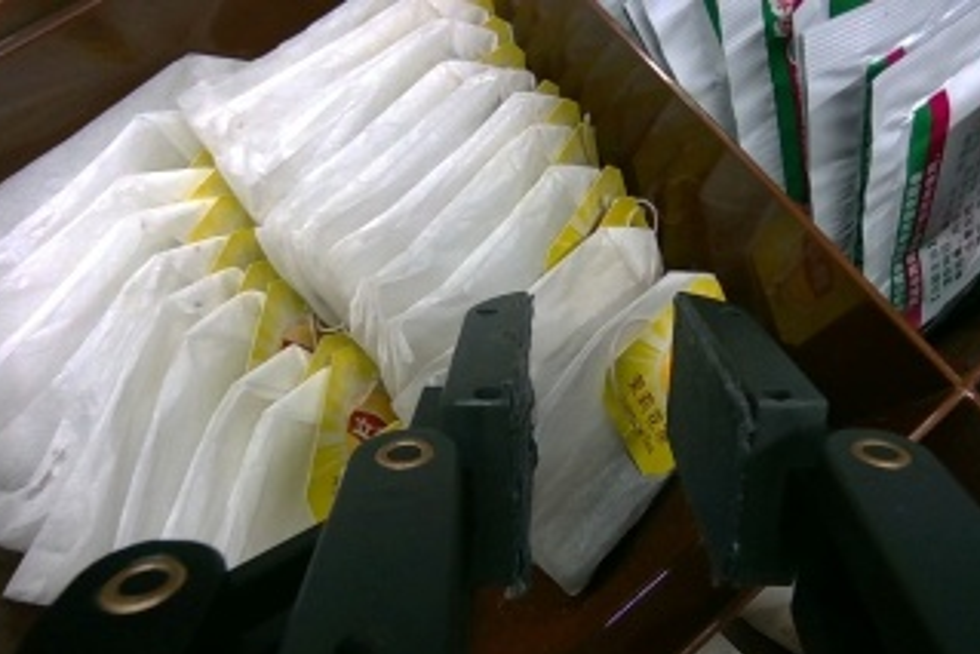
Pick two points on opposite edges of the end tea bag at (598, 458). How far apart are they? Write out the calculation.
True size ≈ 5.6 cm
Opposite edges: (560, 588), (649, 291)
Size in pixels = √((649 − 560)² + (588 − 291)²) = 310 px
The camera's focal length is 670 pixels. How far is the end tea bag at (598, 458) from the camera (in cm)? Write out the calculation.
Distance = focal length × true size ÷ size in pixels = 670 × 5.6 ÷ 310 = 12.1 cm
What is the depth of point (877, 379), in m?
0.107
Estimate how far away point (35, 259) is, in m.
0.104
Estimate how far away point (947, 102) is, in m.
0.105
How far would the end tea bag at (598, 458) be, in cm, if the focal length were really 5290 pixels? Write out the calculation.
Distance = focal length × true size ÷ size in pixels = 5290 × 5.6 ÷ 310 = 95.6 cm
